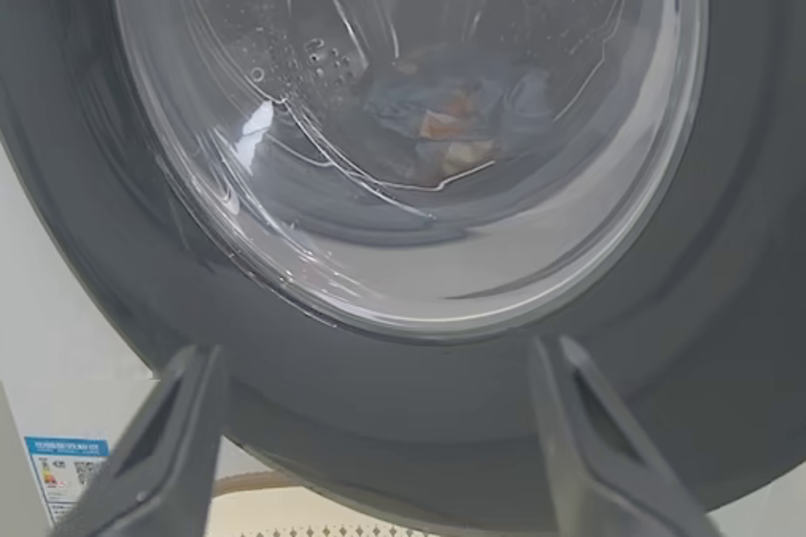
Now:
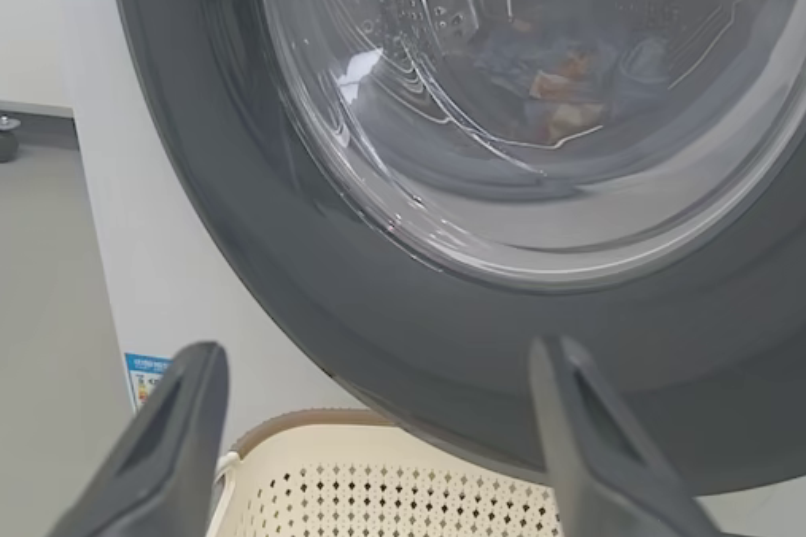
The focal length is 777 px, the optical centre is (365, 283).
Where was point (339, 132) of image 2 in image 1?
[223, 191]
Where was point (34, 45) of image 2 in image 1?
out of view
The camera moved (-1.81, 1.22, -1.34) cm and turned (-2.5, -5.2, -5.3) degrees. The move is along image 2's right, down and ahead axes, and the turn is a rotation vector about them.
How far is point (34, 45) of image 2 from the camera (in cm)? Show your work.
Match in image 1: out of view, so can't triangulate
Depth by eye ≈ 117.5 cm
